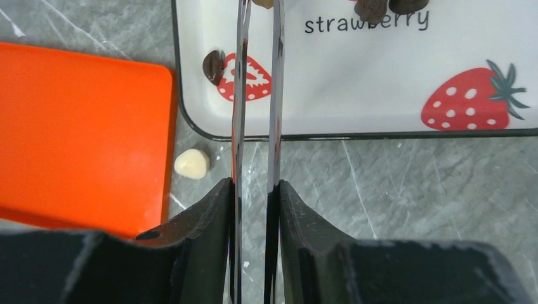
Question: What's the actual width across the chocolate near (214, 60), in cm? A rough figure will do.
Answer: 2 cm

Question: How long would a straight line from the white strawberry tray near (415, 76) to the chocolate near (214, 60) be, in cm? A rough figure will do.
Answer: 19 cm

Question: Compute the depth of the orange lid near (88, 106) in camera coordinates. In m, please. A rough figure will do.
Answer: 0.30 m

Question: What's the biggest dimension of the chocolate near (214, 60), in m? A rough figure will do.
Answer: 0.03 m

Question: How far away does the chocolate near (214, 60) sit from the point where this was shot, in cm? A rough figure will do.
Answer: 26 cm

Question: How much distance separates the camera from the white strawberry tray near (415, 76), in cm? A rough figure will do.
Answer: 25 cm

